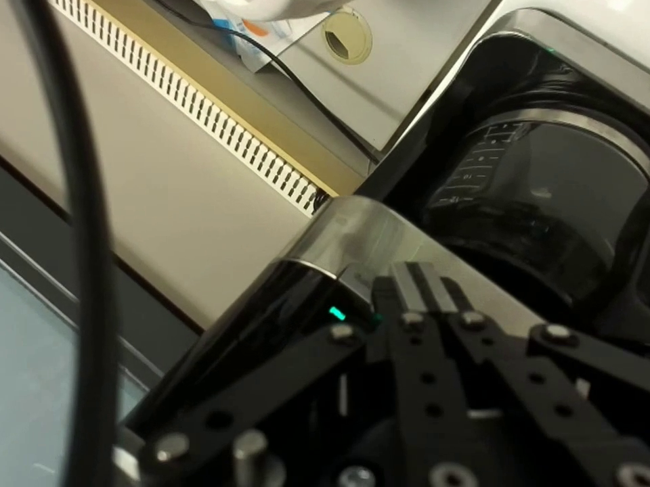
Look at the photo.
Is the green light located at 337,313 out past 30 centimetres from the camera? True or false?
false

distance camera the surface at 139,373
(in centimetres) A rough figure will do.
roughly 51 centimetres

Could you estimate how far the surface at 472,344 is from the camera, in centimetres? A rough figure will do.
roughly 12 centimetres

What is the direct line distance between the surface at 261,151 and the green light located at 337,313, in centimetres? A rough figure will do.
roughly 45 centimetres

